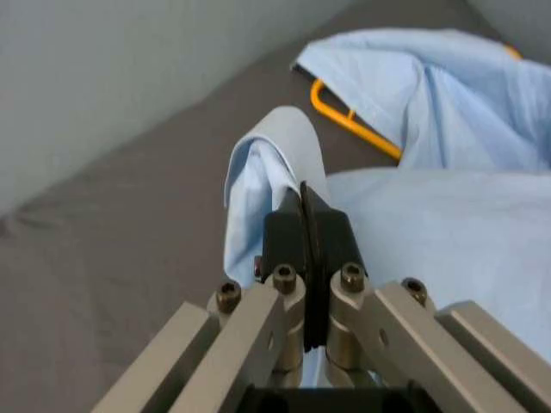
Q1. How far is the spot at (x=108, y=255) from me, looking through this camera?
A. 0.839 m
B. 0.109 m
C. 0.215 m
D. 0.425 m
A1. D.

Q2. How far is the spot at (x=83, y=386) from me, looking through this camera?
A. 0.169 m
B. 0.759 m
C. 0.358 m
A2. C.

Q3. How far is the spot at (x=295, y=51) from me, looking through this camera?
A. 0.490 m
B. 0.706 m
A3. A.

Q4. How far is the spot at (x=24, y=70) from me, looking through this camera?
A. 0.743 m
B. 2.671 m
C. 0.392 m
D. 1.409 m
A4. C.

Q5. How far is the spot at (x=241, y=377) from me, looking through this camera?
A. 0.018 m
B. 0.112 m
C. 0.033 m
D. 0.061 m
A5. D.

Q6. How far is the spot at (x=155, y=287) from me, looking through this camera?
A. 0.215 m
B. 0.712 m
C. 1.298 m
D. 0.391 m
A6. D.

